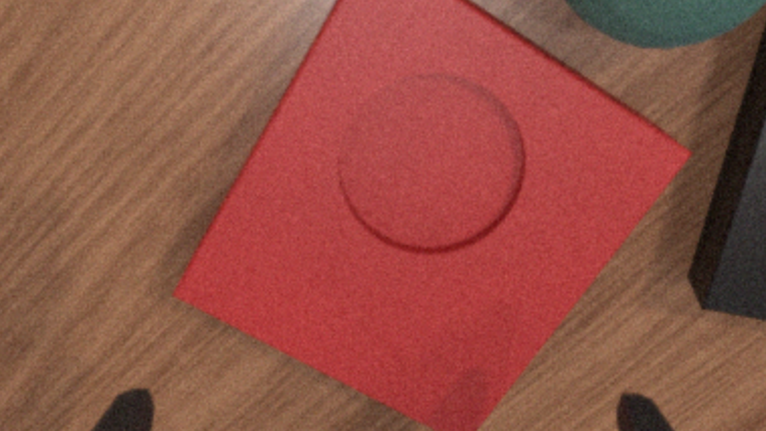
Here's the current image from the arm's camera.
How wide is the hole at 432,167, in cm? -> 3 cm
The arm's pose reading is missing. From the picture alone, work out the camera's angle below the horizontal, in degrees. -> 70 degrees
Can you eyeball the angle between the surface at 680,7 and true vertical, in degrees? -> 53 degrees
